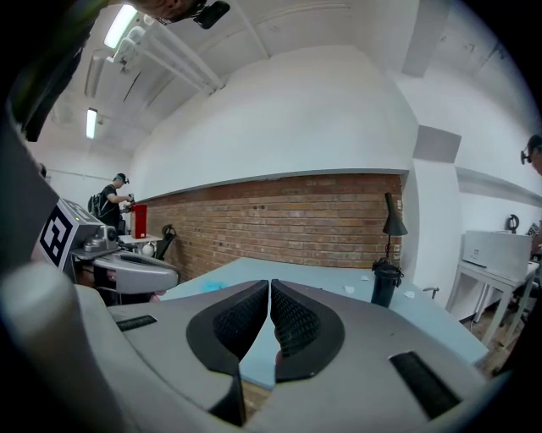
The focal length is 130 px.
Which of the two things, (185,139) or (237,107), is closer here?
(237,107)

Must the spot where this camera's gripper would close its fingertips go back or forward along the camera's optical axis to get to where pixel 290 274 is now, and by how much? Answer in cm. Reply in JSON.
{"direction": "forward", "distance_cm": 66.0}

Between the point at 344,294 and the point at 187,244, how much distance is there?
1694mm

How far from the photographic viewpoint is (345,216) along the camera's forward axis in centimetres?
83.0

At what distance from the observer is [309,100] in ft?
2.651

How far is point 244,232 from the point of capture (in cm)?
113.1

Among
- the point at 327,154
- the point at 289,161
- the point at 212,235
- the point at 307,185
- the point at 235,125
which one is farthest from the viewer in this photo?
the point at 212,235

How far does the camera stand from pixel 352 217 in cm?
81.2

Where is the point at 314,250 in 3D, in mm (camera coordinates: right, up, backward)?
(328, -261, -902)

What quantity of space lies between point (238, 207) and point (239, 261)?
19.09 inches

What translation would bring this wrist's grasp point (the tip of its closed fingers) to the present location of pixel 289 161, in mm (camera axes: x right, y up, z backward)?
(140, 438, -750)

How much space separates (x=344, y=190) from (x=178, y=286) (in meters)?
1.184

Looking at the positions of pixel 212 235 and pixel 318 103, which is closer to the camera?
pixel 318 103

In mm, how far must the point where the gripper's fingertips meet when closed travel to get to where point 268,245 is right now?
955

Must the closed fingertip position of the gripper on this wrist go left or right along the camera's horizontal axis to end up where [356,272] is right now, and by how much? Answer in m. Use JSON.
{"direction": "right", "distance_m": 0.575}

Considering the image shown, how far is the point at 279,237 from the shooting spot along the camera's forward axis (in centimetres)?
100.7

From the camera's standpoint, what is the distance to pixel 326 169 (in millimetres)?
770

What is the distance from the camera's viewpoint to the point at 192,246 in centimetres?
140.4

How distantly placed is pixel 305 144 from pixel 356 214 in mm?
611

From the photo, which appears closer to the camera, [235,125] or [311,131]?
[311,131]

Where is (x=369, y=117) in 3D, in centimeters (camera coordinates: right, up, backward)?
(70.8, 69.8, -64.1)

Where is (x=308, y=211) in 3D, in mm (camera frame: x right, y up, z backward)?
(286, 34, -931)

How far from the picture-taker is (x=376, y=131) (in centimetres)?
63.0

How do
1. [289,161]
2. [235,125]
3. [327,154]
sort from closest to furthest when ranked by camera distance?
1. [327,154]
2. [289,161]
3. [235,125]

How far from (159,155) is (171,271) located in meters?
2.674

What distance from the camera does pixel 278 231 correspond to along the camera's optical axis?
1.014 m

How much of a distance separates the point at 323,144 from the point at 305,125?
21.3 centimetres
